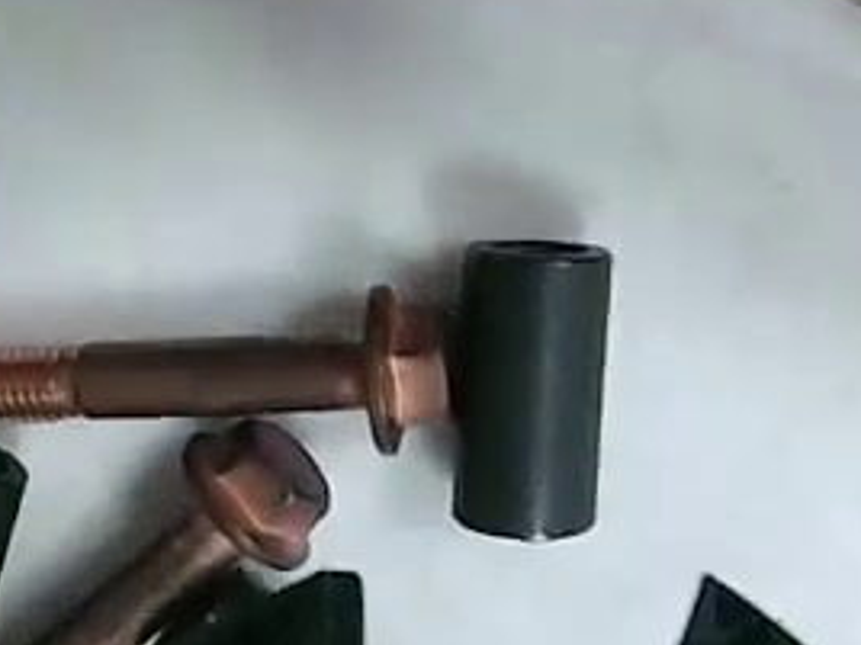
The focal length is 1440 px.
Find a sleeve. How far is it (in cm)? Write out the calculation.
Position in the image: (534, 386)
Edge pixels: (516, 537), (537, 242)
Size in the image = sqrt((537 - 516)^2 + (537 - 242)^2) = 296 px
Real size ≈ 3.5 cm
Distance = focal length * real size / size in the image = 1440 * 3.5 / 296 = 17.0 cm
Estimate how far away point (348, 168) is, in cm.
18.1
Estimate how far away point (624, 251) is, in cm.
18.4
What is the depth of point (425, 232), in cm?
18.3
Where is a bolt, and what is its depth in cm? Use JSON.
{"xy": [142, 380], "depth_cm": 17.4}
